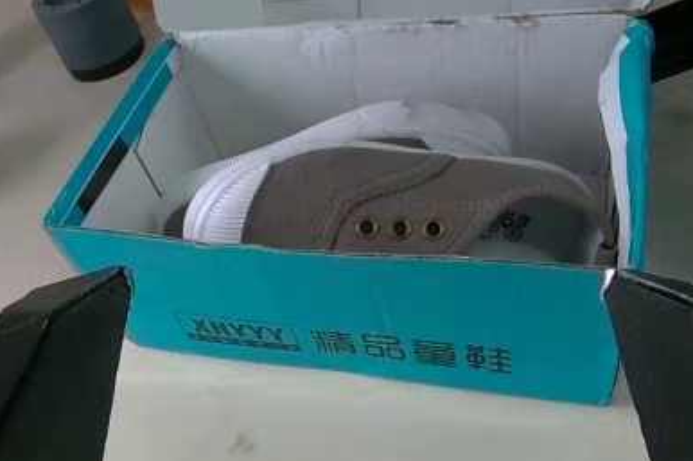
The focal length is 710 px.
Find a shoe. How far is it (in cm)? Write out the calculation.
Position in the image: (352, 198)
Opposite edges: (200, 189), (602, 209)
Span in the image = √((602 - 200)² + (209 - 189)²) = 402 px
Actual span ≈ 15.8 cm
Distance from the camera = focal length × actual span / span in the image = 710 × 15.8 / 402 = 27.9 cm
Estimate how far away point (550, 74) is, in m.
0.31
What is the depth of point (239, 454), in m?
0.30
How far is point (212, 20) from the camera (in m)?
0.36
